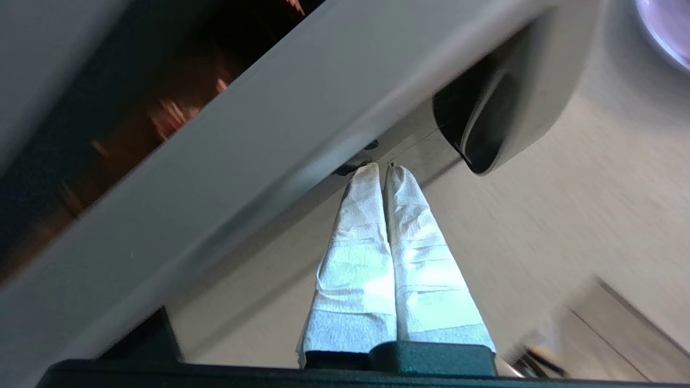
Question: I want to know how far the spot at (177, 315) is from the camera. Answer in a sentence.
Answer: I'd say 16.5 inches.

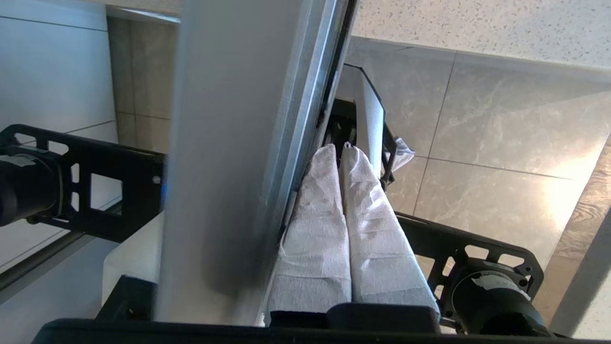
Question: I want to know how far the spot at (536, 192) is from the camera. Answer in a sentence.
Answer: I'd say 40.3 inches.

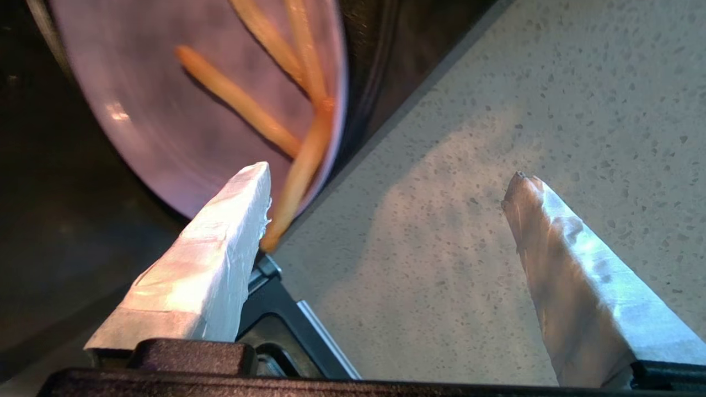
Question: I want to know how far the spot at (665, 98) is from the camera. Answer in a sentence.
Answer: I'd say 6.3 inches.

